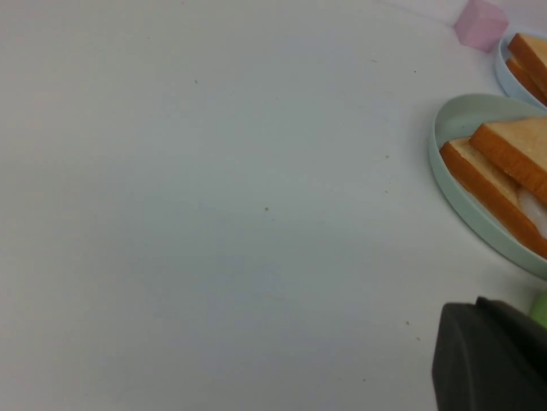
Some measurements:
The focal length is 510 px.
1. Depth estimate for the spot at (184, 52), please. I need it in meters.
approx. 0.374m
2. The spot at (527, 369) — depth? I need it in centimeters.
approx. 8.5cm
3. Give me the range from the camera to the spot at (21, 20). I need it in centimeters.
approx. 34.2cm
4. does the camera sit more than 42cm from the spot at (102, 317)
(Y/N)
N
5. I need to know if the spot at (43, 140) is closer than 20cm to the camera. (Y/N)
N
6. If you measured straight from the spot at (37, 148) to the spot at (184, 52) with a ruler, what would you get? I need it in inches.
approx. 5.6in
